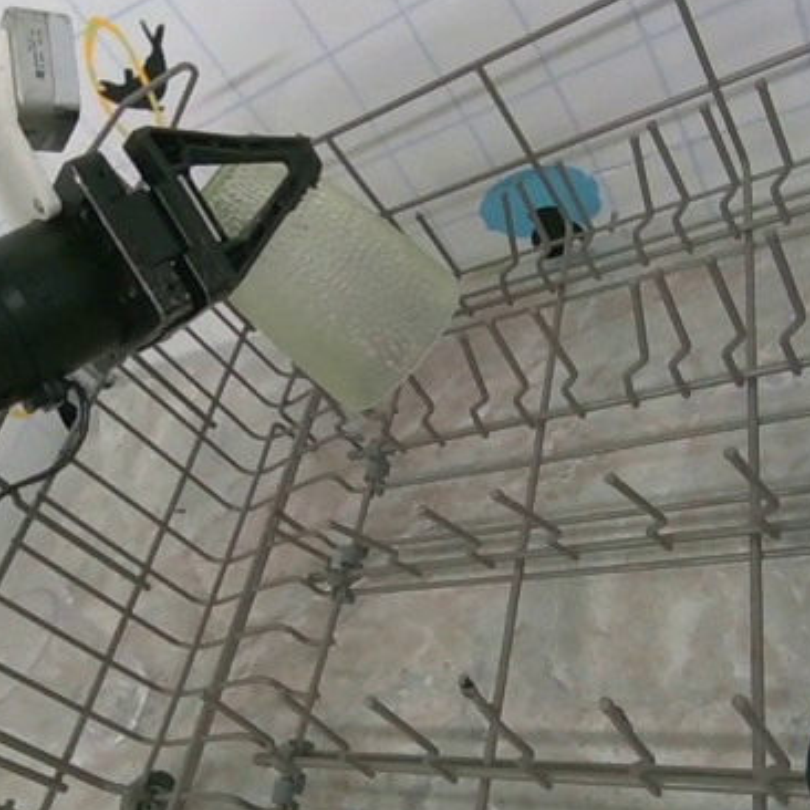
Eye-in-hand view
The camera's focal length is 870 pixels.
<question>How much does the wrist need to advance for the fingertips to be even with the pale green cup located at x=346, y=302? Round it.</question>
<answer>around 11 inches</answer>
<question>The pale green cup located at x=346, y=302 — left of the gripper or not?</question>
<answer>yes</answer>
